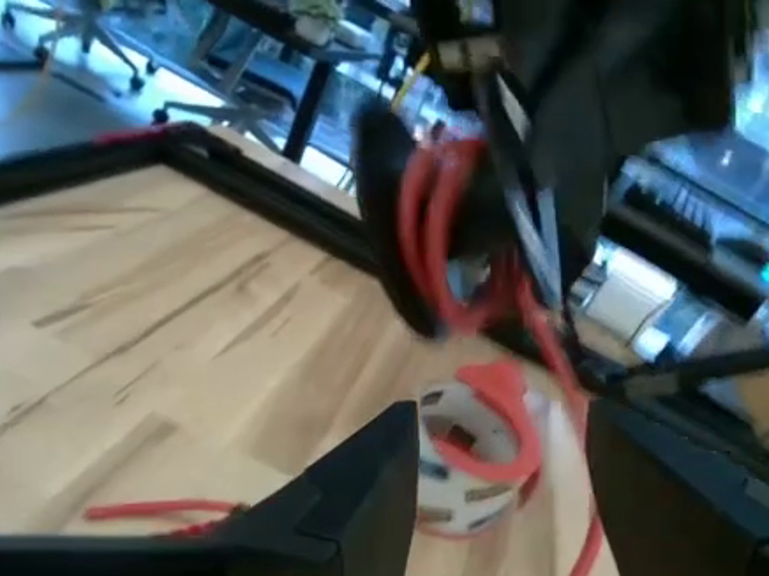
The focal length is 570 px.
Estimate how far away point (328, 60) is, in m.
1.898
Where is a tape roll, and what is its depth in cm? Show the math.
Pixel: (482, 414)
Edges: (485, 365), (485, 531)
Apparent span = 531 - 365 = 166 px
Real span ≈ 10.8 cm
Distance from the camera = focal length * real span / apparent span = 570 * 10.8 / 166 = 37.1 cm
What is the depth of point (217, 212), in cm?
52.7
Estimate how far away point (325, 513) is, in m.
0.061
